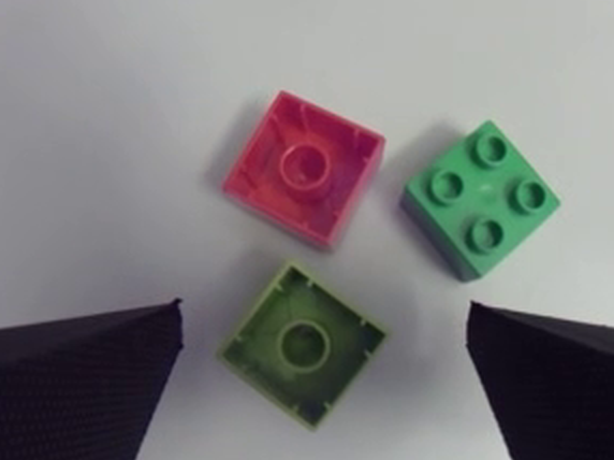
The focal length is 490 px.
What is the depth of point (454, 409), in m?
0.127
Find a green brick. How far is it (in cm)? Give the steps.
Pixel: (303, 342)
Opposite edges: (253, 309), (352, 381)
Apparent span = sqrt((352 - 253)**2 + (381 - 309)**2) = 122 px
Actual span ~ 3.0 cm
Distance = focal length * actual span / apparent span = 490 * 3.0 / 122 = 12.0 cm
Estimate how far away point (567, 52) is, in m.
0.154
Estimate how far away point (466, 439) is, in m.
0.125
